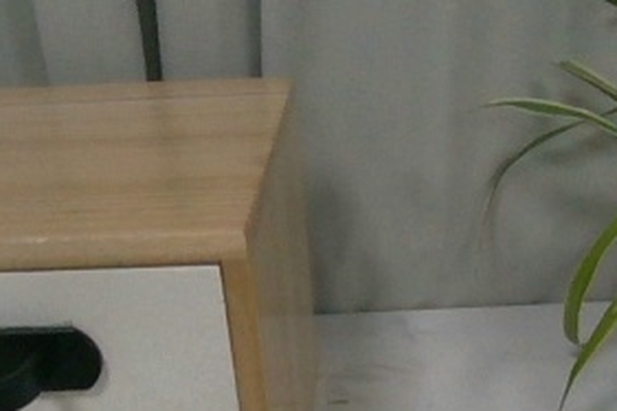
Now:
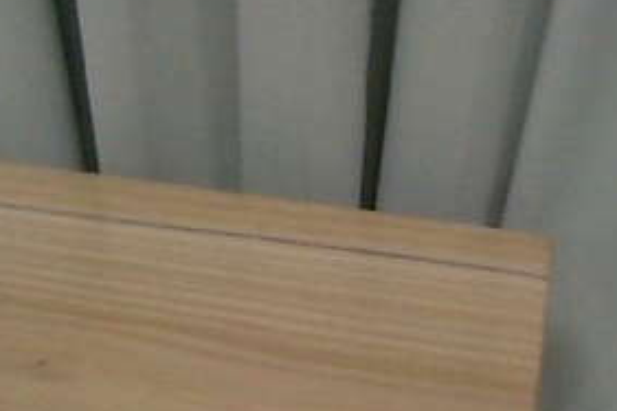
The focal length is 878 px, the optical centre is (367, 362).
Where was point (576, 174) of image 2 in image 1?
[307, 36]
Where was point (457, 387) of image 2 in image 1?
[219, 139]
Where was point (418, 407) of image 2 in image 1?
[191, 150]
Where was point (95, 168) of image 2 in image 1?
out of view
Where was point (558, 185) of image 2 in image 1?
[295, 46]
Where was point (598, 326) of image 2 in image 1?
[355, 163]
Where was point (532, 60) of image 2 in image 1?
out of view
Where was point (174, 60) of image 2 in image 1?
out of view
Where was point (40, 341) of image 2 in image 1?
out of view
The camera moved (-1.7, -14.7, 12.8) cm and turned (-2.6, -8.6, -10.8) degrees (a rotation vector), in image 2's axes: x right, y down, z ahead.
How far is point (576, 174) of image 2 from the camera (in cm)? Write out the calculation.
Same point in image 1: (307, 36)
Lens distortion: small
Corrected for the turn = (307, 36) rotated by (2.6, 8.6, 10.8) degrees = (506, -5)
Shift in y = -5 − 174 = -179 px
Pixels from centre = -5 − 362 = -367 px
Depth = (focal length × move down − pixels from centre × move ahead) / shift = (878 × (-14.7) − (-367) × 12.8) / (-179) = (-12906.6 − (-4697.6)) / (-179) = -8209 / (-179) = 45.9 cm
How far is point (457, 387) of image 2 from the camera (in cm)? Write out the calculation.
Same point in image 1: (219, 139)
Lens distortion: small
Corrected for the turn = (219, 139) rotated by (2.6, 8.6, 10.8) degrees = (398, 87)
Shift in y = 87 − 387 = -300 px
Pixels from centre = 87 − 362 = -275 px
Depth = (focal length × move down − pixels from centre × move ahead) / shift = (878 × (-14.7) − (-275) × 12.8) / (-300) = (-12906.6 − (-3520)) / (-300) = -9386.6 / (-300) = 31.3 cm
